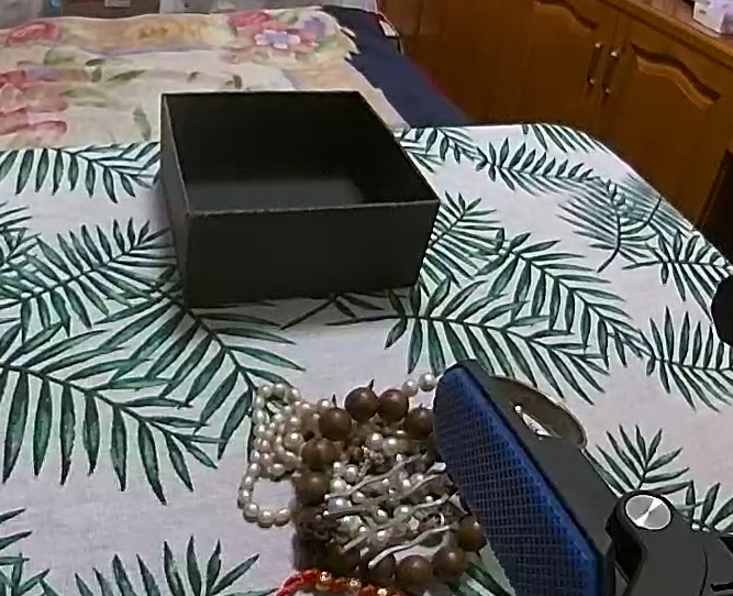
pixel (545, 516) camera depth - 87 mm.
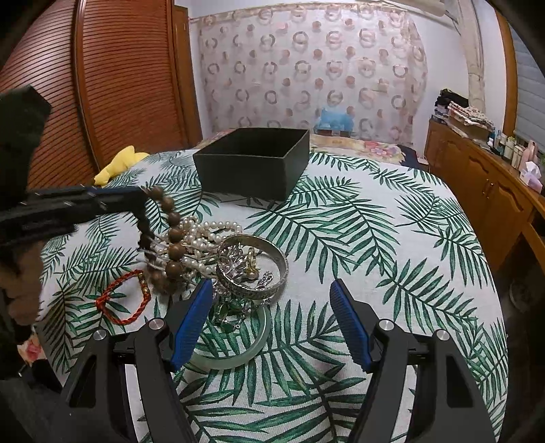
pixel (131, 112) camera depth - 816 mm.
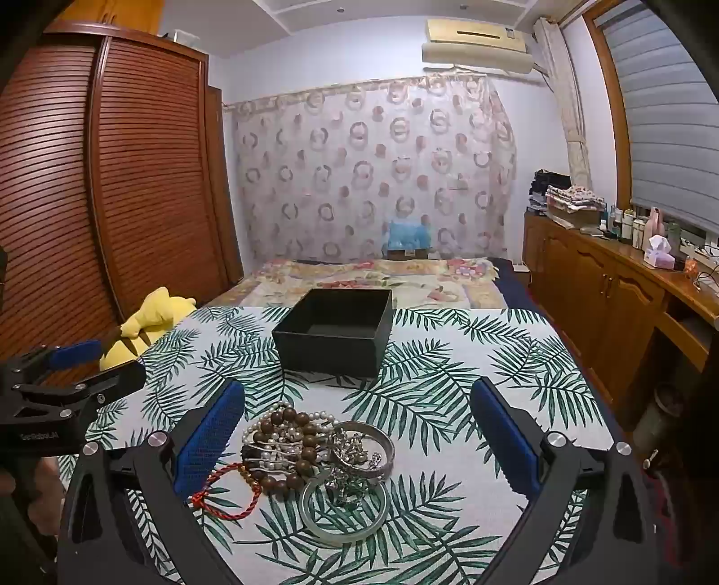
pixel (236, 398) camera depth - 101 mm.
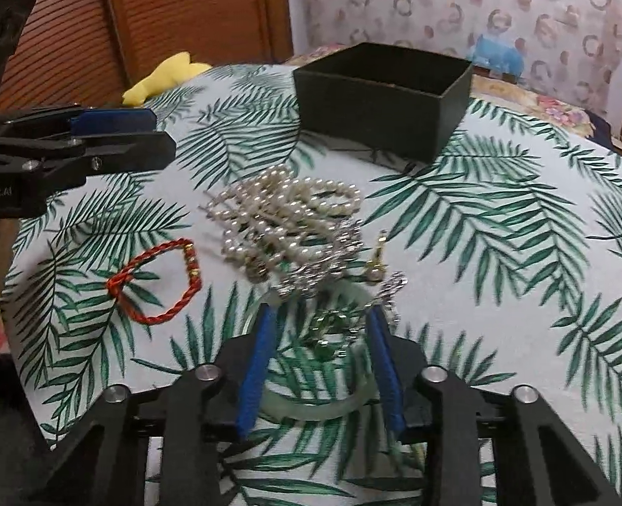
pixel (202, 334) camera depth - 149 mm.
